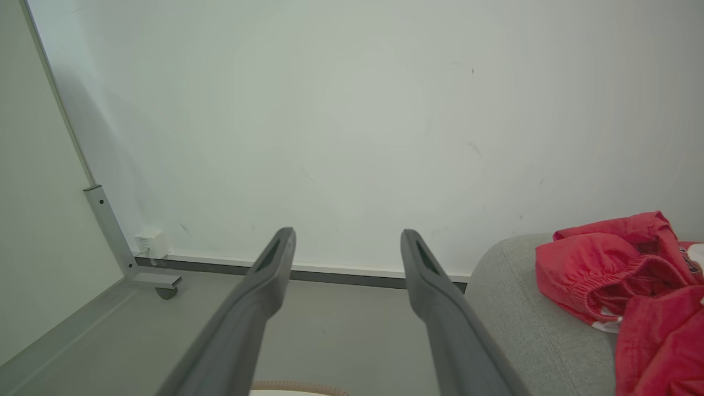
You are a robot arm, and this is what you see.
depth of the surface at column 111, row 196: 0.928 metres
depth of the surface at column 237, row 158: 0.759 metres
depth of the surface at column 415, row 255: 0.095 metres
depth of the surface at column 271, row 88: 0.655 metres
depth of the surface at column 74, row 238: 0.703 metres
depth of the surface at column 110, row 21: 0.655 metres
